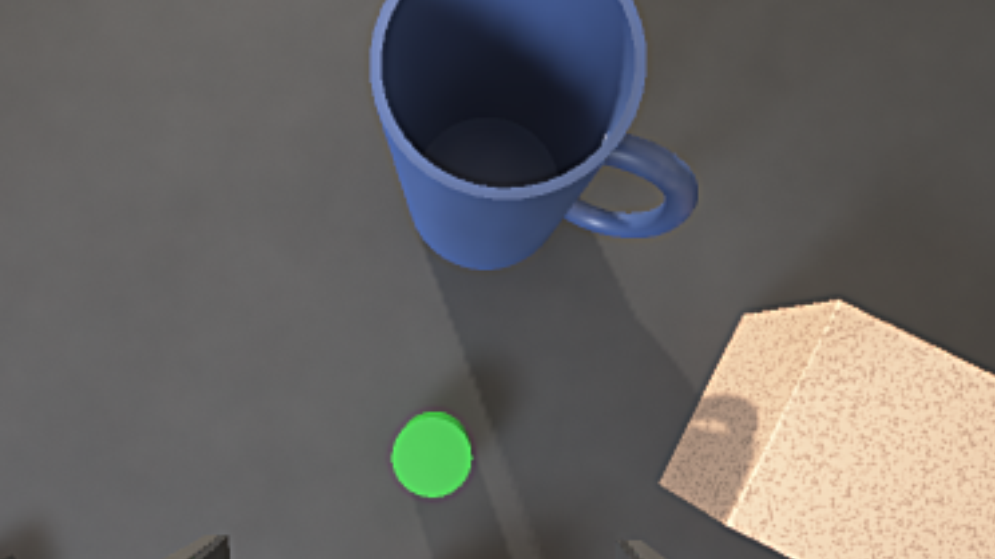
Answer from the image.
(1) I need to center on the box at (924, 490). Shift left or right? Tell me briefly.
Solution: Pretty sure it's right.
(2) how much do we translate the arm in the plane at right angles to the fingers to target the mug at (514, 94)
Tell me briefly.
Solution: About 0.034 metres right and 0.162 metres up.
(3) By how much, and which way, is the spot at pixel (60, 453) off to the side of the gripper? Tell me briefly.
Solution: 0.182 metres left, approximately.
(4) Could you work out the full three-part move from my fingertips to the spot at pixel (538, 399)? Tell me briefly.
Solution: Roughly 0.049 metres right, 0.030 metres up and 0.102 metres forward.
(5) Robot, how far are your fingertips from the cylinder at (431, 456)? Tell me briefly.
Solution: My estimate: 0.076 metres.
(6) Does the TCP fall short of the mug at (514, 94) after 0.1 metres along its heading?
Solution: No.
